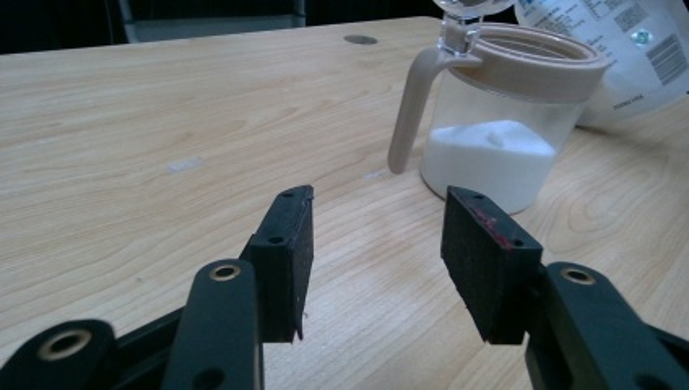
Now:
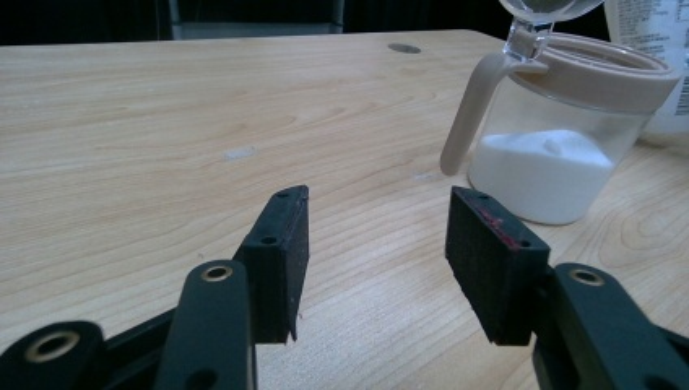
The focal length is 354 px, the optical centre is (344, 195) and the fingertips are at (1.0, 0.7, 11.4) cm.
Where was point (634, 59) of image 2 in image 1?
[567, 46]
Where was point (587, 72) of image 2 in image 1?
[519, 64]
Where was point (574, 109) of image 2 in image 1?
[512, 101]
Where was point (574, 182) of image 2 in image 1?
[519, 172]
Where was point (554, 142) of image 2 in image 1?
[497, 134]
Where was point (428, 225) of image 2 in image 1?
[379, 225]
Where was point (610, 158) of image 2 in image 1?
[552, 146]
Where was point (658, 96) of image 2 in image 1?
[589, 85]
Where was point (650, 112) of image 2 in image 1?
[583, 100]
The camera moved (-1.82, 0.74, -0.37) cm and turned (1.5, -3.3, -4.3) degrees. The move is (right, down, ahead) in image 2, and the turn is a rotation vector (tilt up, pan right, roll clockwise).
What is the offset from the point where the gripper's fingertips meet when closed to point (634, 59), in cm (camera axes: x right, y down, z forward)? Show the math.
Match in image 1: (567, 46)
Lens distortion: small
Corrected for the turn = (567, 46) rotated by (-1.5, 3.3, 4.3) degrees = (605, 69)
Parallax in x = 605 - 634 = -29 px
Pixels from centre = 605 - 344 = 261 px
Depth = (focal length * move right - pixels from centre * move ahead) / parallax = (354 * (-1.82) - 261 * (-0.37)) / (-29) = (-644.28 - (-96.57)) / (-29) = -547.71 / (-29) = 18.9 cm
Right of the camera: about 15.6 cm
Down from the camera: about -7.4 cm
Offset = (right, down, depth) - fingertips = (15.6, -7.4, 18.9) - (1.0, 0.7, 11.4) = (14.6, -8.1, 7.5) cm
If I closed now, would that point be between the fingertips? no
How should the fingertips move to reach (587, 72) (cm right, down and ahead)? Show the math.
Match in image 1: (519, 64)
Lens distortion: small
Corrected for the turn = (519, 64) rotated by (-1.5, 3.3, 4.3) degrees = (553, 85)
Parallax in x = 553 - 587 = -34 px
Pixels from centre = 553 - 344 = 209 px
Depth = (focal length * move right - pixels from centre * move ahead) / parallax = (354 * (-1.82) - 209 * (-0.37)) / (-34) = (-644.28 - (-77.33)) / (-34) = -566.95 / (-34) = 16.7 cm
Right of the camera: about 11.6 cm
Down from the camera: about -5.9 cm
Offset = (right, down, depth) - fingertips = (11.6, -5.9, 16.7) - (1.0, 0.7, 11.4) = (10.6, -6.6, 5.3) cm
If I closed now, would that point be between the fingertips? no
